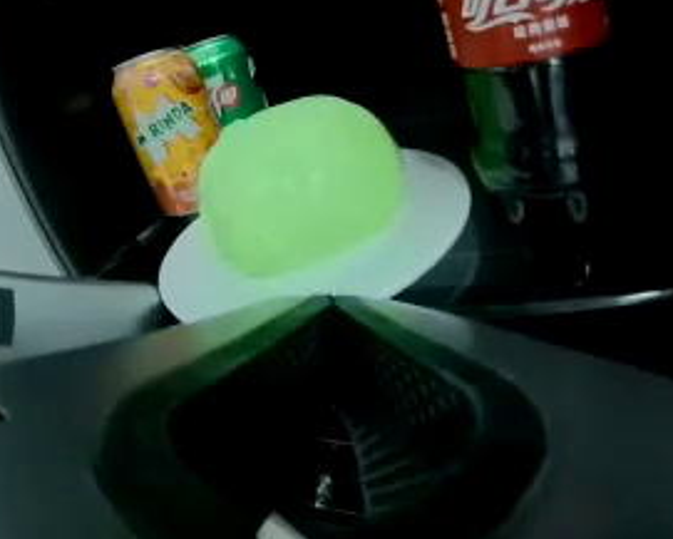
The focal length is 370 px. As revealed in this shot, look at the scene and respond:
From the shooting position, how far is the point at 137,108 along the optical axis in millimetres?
201

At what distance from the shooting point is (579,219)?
12.4cm

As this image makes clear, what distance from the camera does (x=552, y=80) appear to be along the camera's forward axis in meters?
0.09

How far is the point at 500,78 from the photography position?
0.326 ft

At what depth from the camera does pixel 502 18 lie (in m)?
0.09

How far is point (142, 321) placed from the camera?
16.2cm

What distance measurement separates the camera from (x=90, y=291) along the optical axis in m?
0.15

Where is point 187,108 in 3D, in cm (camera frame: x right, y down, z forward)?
(-9.5, -9.6, 21.0)

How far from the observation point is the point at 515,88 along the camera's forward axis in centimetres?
9.9

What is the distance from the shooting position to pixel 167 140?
8.45 inches
